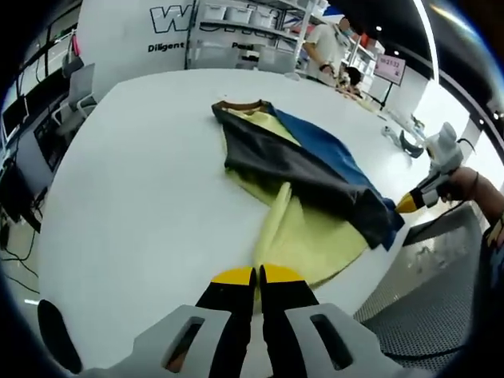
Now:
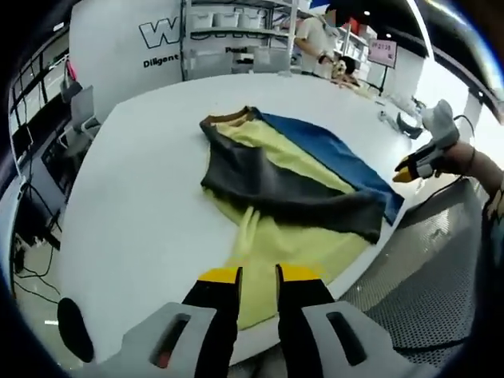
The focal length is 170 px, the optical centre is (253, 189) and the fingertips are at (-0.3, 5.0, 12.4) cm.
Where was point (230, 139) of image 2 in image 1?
[249, 123]
